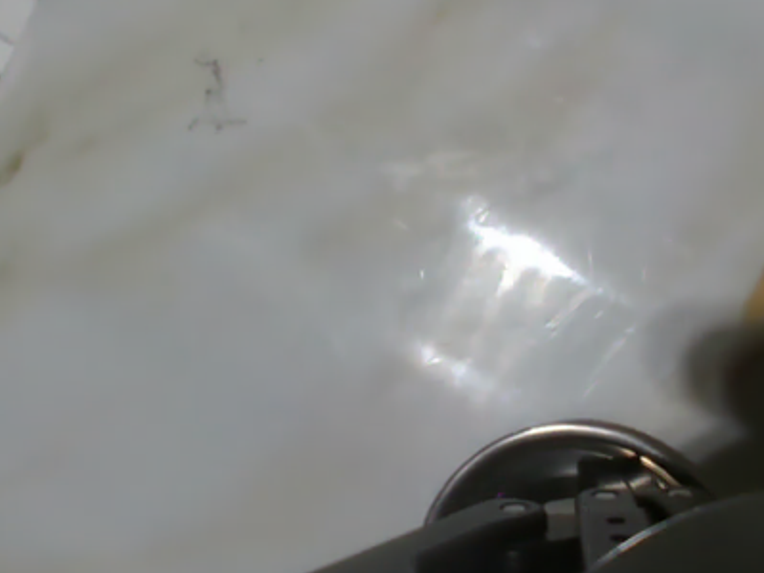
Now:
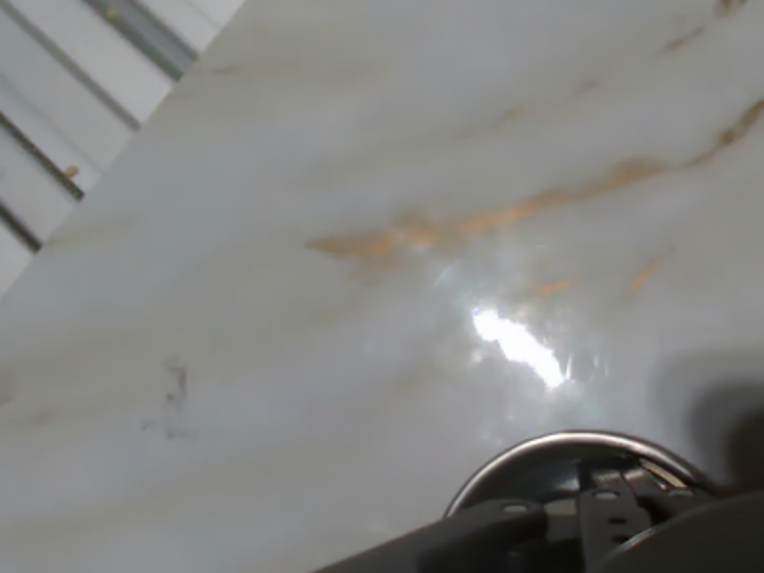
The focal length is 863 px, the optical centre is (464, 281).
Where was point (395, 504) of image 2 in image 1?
[453, 135]
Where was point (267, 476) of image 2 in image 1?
[321, 143]
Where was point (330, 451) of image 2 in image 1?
[377, 102]
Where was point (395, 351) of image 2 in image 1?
out of view
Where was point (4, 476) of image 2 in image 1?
[60, 212]
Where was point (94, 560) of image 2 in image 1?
[169, 267]
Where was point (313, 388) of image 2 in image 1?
[346, 47]
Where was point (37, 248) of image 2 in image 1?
out of view
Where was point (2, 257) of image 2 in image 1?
[8, 7]
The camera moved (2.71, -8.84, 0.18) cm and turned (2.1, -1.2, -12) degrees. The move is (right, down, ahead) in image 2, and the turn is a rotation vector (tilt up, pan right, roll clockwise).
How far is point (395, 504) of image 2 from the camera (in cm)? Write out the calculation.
Same point in image 1: (453, 135)
Lens distortion: small
With the camera's turn undone = (453, 135) rotated by (-2.1, 1.2, 12) degrees = (498, 170)
Parallax in y = 170 - 504 = -334 px
Pixels from centre = 170 - 281 = -111 px
Depth = (focal length * move down - pixels from centre * move ahead) / parallax = (863 * (-8.84) - (-111) * 0.18) / (-334) = (-7628.92 - (-19.98)) / (-334) = -7608.94 / (-334) = 22.8 cm
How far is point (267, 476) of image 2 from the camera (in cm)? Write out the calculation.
Same point in image 1: (321, 143)
Lens distortion: small
With the camera's turn undone = (321, 143) rotated by (-2.1, 1.2, 12) degrees = (368, 151)
Parallax in y = 151 - 476 = -325 px
Pixels from centre = 151 - 281 = -130 px
Depth = (focal length * move down - pixels from centre * move ahead) / parallax = (863 * (-8.84) - (-130) * 0.18) / (-325) = (-7628.92 - (-23.4)) / (-325) = -7605.52 / (-325) = 23.4 cm
